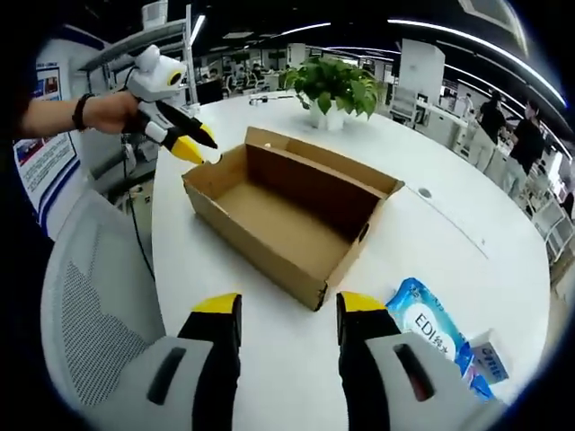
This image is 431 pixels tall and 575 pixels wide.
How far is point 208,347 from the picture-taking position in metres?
0.056

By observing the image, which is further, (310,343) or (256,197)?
(256,197)

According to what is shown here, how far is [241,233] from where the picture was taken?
0.714 feet

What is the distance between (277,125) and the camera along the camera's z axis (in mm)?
720

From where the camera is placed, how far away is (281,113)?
0.869 m

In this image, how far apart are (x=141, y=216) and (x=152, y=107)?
1.724 meters

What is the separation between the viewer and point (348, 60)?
4.313 m

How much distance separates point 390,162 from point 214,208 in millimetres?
500

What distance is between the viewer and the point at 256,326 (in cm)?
20.0

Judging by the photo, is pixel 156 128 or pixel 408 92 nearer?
pixel 156 128

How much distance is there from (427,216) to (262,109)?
37.80 inches

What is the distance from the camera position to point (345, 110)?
577mm

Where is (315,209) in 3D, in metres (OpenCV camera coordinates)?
(0.049, -0.005, 0.335)

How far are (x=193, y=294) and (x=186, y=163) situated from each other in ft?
1.391

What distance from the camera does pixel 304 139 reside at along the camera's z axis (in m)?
0.599

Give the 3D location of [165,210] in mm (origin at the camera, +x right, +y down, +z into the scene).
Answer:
(-270, -4, 356)

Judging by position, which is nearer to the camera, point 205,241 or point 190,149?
point 190,149

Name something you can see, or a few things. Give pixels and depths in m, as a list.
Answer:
- shiny plastic wipes pack (427, 328): 0.145 m
